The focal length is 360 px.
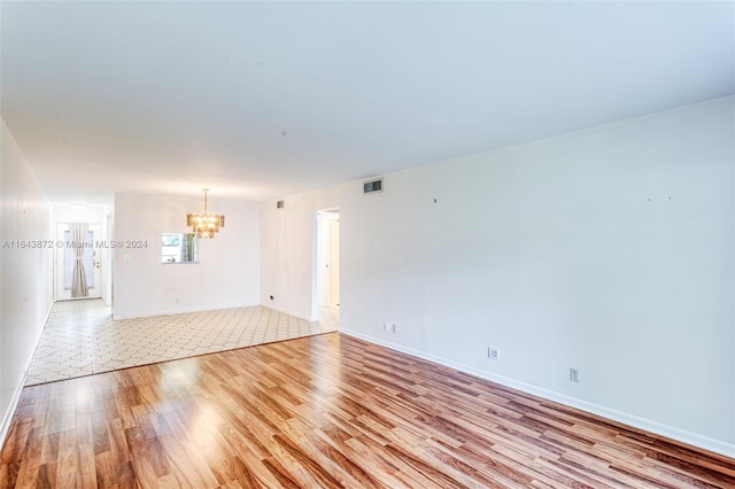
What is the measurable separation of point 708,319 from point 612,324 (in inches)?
24.3

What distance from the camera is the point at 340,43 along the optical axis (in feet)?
6.17

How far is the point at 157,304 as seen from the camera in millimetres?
7504

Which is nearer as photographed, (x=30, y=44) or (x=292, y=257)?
(x=30, y=44)

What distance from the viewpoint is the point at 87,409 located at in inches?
128

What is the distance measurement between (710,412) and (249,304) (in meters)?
8.11

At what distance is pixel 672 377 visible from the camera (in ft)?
9.27

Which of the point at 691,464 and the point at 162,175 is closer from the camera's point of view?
the point at 691,464

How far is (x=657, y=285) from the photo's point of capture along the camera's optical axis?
9.54ft

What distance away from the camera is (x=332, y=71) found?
2188mm

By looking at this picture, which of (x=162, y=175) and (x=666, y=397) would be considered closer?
(x=666, y=397)

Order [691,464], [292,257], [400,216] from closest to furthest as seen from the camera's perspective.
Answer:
[691,464], [400,216], [292,257]

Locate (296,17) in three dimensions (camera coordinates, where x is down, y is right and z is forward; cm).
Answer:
(-106, -33, 166)

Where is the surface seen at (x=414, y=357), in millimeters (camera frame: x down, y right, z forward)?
(1513, 622, 4770)

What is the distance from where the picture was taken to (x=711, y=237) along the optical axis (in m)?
2.68

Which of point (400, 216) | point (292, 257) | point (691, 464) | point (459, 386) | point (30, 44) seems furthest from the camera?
point (292, 257)

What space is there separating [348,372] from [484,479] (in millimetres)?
2161

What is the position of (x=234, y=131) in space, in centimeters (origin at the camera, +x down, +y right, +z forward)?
(-103, -121, 324)

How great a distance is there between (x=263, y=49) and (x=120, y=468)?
2.82 meters

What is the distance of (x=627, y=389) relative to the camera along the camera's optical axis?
9.93 ft

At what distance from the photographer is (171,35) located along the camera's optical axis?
5.84ft

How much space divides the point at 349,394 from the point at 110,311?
7.09 metres

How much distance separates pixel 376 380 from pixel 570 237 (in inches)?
98.2
